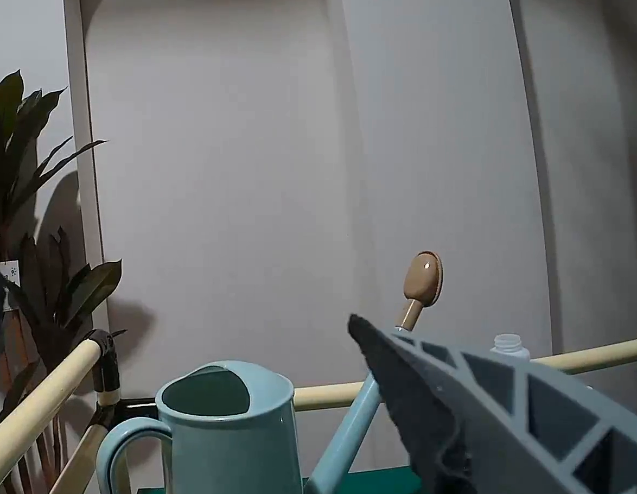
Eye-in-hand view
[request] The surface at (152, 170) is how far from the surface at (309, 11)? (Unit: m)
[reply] About 0.724 m.
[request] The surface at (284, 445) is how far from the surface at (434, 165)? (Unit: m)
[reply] About 1.254 m.
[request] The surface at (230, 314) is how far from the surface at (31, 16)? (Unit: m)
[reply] About 1.092 m.
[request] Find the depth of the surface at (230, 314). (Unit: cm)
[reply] Depth: 166.9 cm.
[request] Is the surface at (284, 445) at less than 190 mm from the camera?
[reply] no
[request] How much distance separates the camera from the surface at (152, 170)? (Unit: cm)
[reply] The surface at (152, 170) sits about 159.8 cm away.
